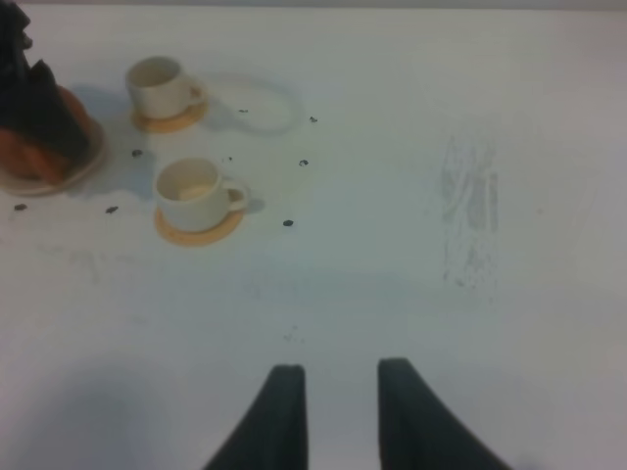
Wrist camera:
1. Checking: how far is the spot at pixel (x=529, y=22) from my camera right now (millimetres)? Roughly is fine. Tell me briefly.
646 mm, roughly.
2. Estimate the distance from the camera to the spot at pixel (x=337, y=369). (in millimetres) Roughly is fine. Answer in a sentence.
The camera is 390 mm from the spot at pixel (x=337, y=369).
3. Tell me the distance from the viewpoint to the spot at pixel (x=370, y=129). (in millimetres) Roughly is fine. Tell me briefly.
Somewhere near 550 mm.
